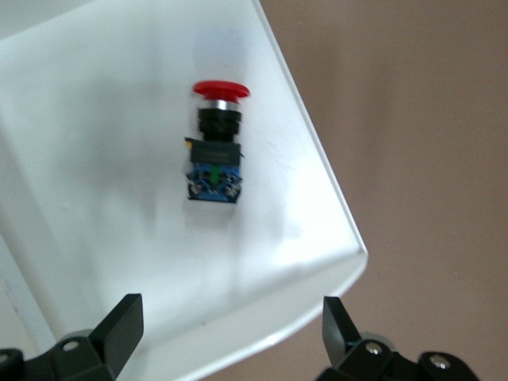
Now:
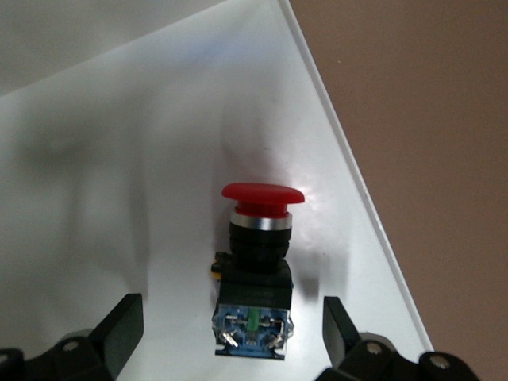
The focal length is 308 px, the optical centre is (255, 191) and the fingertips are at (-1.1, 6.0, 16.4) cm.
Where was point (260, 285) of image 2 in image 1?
[219, 149]
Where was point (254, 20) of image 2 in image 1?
out of view
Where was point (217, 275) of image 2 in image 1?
[189, 144]
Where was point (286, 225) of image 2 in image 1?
[237, 109]
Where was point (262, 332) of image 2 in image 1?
[221, 184]
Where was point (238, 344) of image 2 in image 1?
[204, 192]
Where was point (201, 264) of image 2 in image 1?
[179, 142]
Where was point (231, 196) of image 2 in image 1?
[198, 89]
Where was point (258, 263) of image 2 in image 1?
[217, 134]
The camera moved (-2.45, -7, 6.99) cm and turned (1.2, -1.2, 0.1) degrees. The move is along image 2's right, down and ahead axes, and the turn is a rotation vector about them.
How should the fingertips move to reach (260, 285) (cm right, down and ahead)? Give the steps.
In image 1: (219, 149)
Lens distortion: small
With the camera's turn undone = (219, 149) rotated by (-1.2, 1.2, -0.1) degrees = (226, 156)
Disparity in y = 156 - 285 = -129 px
Pixels from centre = 156 - 191 = -35 px
Depth = (focal length * move down - pixels from centre * move ahead) / disparity = (308 * (-7) - (-35) * 6.99) / (-129) = (-2156 - (-244.65)) / (-129) = -1911.35 / (-129) = 14.8 cm
Right of the camera = (x - centre x) * depth / focal length = (260 - 255) * 14.8 / 308 = 0.2 cm
Down from the camera = (y - centre y) * depth / focal length = (285 - 191) * 14.8 / 308 = 4.5 cm
From the fingertips = (right, down, depth) - fingertips = (0.2, 4.5, 14.8) - (-1.1, 6.0, 16.4) = (1.3, -1.5, -1.6) cm
Is that point where the fingertips would close? maybe
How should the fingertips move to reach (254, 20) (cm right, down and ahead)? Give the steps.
In image 1: out of view, so can't triangulate
Estimated depth ≈ 16.7 cm
Right of the camera = (x - centre x) * depth / focal length = (254 - 255) * 16.7 / 308 = -0.1 cm
Down from the camera = (y - centre y) * depth / focal length = (20 - 191) * 16.7 / 308 = -9.3 cm
From the fingertips = (right, down, depth) - fingertips = (-0.1, -9.3, 16.7) - (-1.1, 6.0, 16.4) = (1.0, -15.3, 0.3) cm
Is that point where the fingertips would close? no
